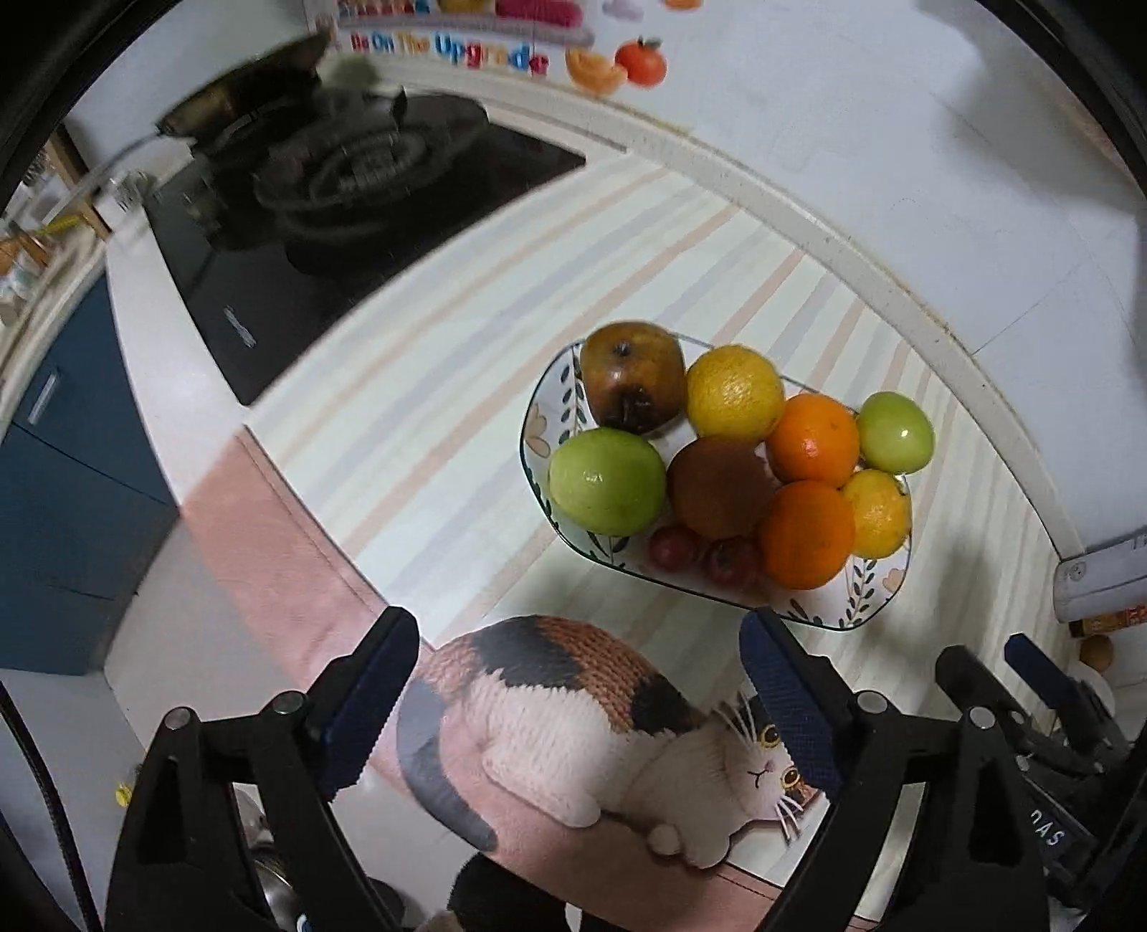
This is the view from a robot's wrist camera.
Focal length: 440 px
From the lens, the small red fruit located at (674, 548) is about 22.0 cm away.
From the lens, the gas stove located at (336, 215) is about 30.6 cm away.
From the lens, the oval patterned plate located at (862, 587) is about 24.5 cm away.
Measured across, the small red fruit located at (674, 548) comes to 2.8 cm.
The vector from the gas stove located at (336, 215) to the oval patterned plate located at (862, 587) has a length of 52.8 cm.
